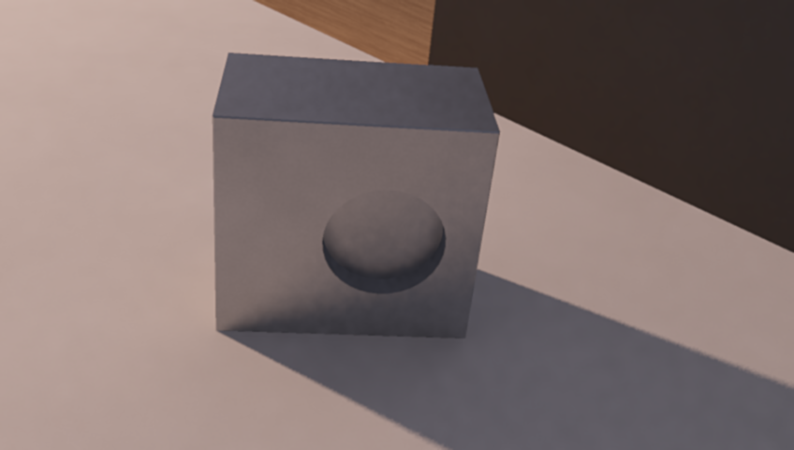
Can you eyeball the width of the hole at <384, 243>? 4 centimetres
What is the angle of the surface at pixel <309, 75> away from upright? 90°
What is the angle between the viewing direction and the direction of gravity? 58°
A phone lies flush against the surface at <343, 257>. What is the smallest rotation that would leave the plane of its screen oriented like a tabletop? 90°
